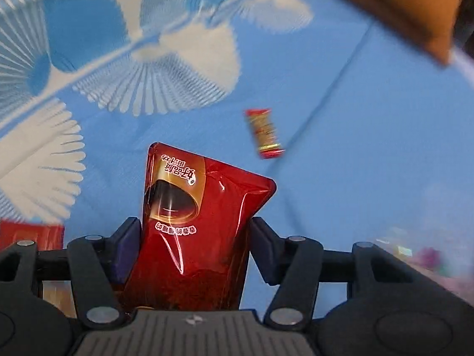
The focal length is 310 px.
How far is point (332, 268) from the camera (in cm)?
8.9
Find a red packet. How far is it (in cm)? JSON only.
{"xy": [200, 228], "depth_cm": 13.7}
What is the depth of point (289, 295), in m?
0.07
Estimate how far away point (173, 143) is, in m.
0.35
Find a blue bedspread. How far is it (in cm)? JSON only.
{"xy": [373, 119], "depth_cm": 41.1}
